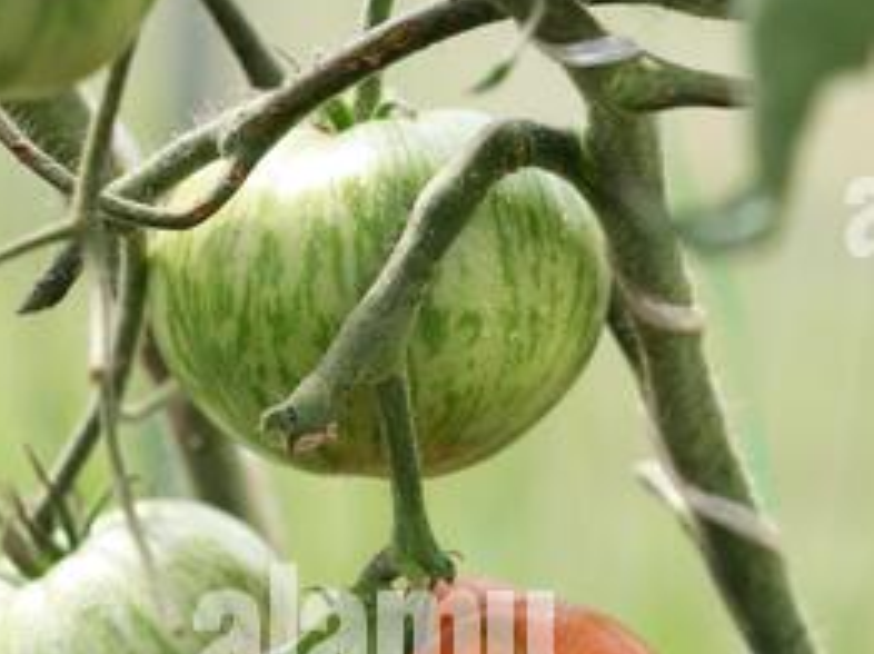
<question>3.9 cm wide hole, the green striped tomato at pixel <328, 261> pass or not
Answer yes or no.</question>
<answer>no</answer>
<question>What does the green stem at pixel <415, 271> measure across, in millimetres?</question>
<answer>roughly 7 mm</answer>
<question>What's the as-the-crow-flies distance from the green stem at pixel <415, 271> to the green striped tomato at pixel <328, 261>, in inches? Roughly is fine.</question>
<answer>roughly 1 in</answer>
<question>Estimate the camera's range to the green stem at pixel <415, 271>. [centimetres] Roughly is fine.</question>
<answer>roughly 50 cm</answer>
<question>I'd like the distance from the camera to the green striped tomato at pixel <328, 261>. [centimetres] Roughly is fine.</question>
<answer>roughly 53 cm</answer>
